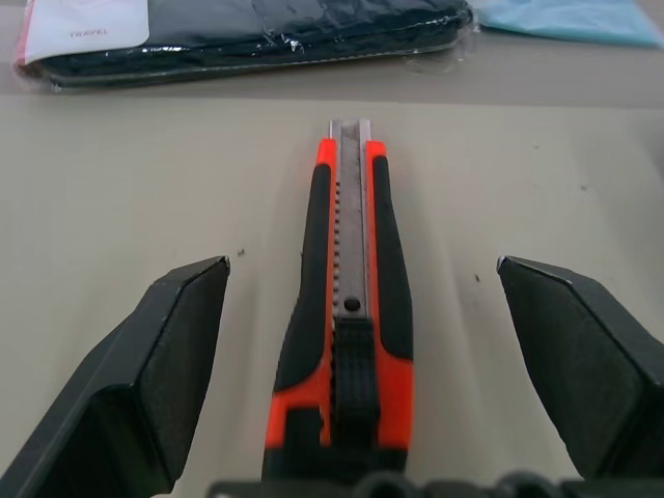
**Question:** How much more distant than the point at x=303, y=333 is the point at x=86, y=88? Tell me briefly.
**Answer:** Roughly 8.7 cm farther from the camera.

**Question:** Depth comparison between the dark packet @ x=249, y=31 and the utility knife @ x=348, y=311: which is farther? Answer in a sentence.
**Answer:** The dark packet lies farther out.

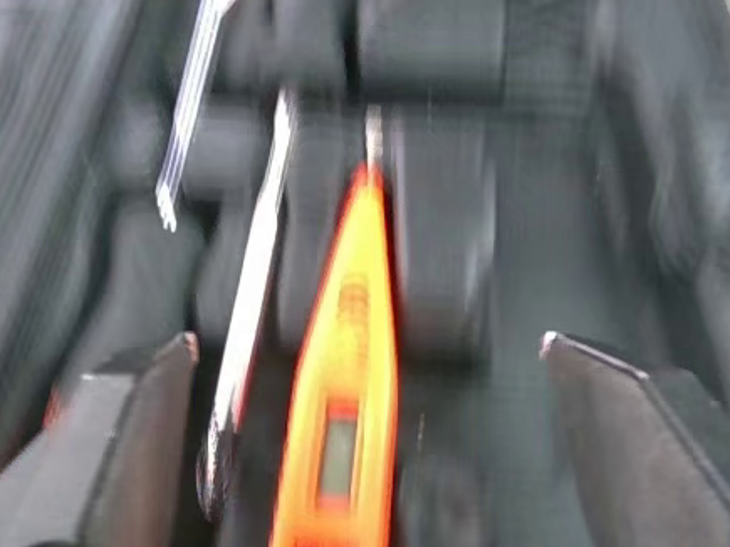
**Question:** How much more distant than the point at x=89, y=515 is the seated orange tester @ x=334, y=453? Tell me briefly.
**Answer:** Roughly 3.6 cm farther from the camera.

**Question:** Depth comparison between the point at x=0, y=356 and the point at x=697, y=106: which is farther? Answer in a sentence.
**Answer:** The point at x=697, y=106 lies farther out.

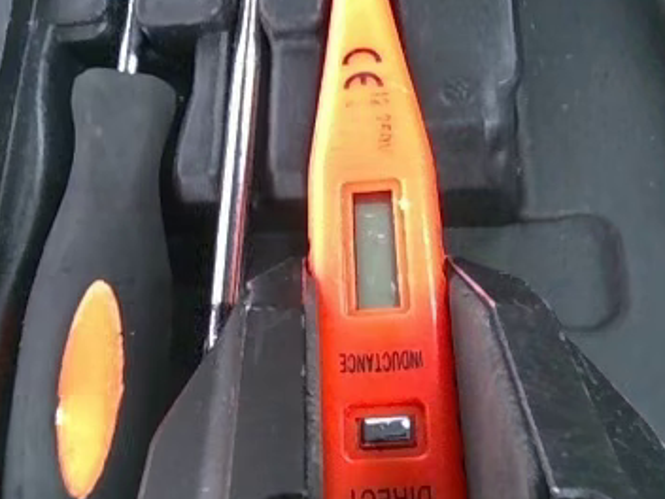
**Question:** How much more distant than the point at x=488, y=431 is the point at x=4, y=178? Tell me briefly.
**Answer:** Roughly 4.9 cm farther from the camera.

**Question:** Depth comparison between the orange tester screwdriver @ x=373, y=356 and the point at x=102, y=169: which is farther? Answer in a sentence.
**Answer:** The point at x=102, y=169 lies farther out.

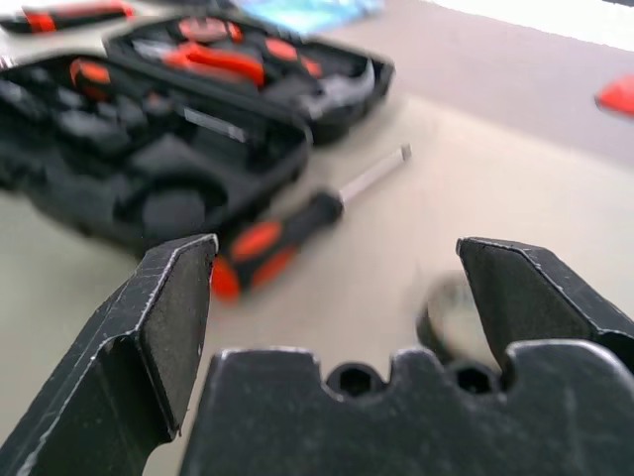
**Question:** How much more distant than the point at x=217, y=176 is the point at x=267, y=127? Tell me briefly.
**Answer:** Roughly 4.6 cm farther from the camera.

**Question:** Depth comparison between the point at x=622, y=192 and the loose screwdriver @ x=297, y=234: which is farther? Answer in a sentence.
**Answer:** The point at x=622, y=192 lies farther out.

